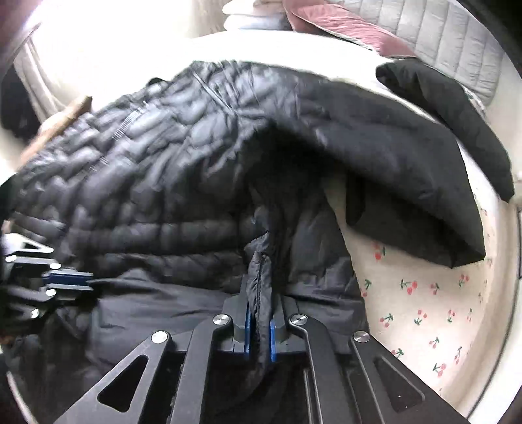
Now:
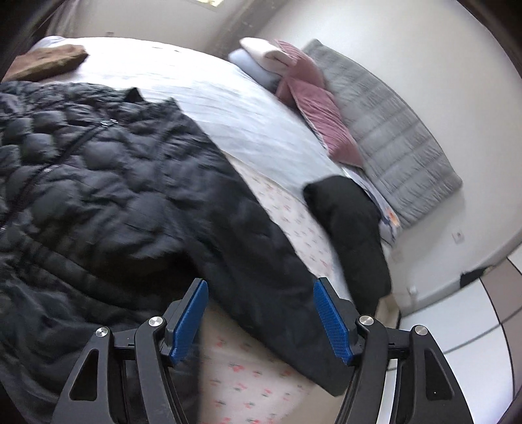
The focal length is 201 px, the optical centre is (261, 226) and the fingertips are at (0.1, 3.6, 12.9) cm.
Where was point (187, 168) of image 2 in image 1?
[242, 80]
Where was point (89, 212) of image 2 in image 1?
[146, 167]
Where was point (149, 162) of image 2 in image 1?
[198, 101]
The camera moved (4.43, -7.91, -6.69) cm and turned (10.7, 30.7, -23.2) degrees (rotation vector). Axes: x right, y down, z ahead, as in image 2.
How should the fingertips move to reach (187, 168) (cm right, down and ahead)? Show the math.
Same point in image 1: (242, 80)
Lens distortion: too large to triangulate
Depth ~ 29.2 cm
Right of the camera ~ -11.7 cm
Down from the camera ~ -9.2 cm
From the fingertips = (right, down, depth) - fingertips = (-11.7, -9.2, 29.2) - (0.1, 3.6, 12.9) = (-11.8, -12.8, 16.3) cm
If I closed now, would that point be between the fingertips? no
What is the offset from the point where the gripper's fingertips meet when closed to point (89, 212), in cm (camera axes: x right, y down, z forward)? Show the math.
Same point in image 1: (146, 167)
Lens distortion: too large to triangulate
Depth ~ 16.9 cm
Right of the camera ~ -20.1 cm
Down from the camera ~ -1.7 cm
From the fingertips = (right, down, depth) - fingertips = (-20.1, -1.7, 16.9) - (0.1, 3.6, 12.9) = (-20.2, -5.3, 4.0) cm
If I closed now, would that point be between the fingertips? no
